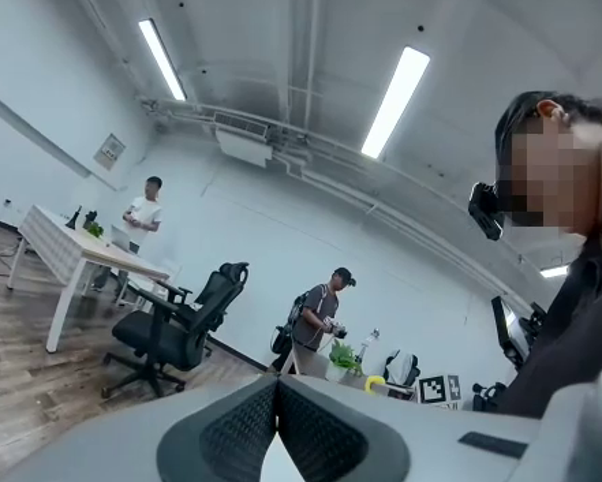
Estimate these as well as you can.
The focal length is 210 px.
From the lens, pixel (295,97) is about 2.72 m away.
The distance between the lens and pixel (150,116) is 3.32 m.
The estimated depth of pixel (343,182) from the camera is 3.40 m.
The distance between the lens and pixel (275,287) is 3.04 m.
